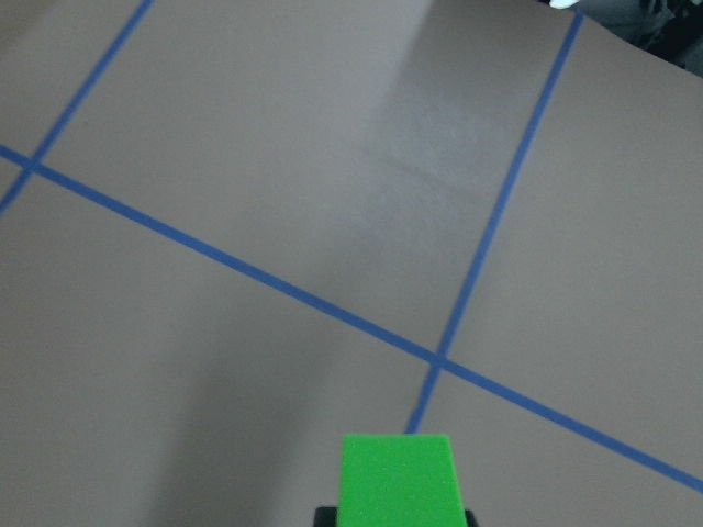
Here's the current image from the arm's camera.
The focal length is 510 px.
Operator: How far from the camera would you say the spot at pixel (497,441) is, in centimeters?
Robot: 43.7
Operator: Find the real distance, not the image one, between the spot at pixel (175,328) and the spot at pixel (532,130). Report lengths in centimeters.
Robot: 39.1
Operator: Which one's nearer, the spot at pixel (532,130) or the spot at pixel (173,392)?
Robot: spot at pixel (173,392)
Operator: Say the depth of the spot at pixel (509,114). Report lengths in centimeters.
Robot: 51.5
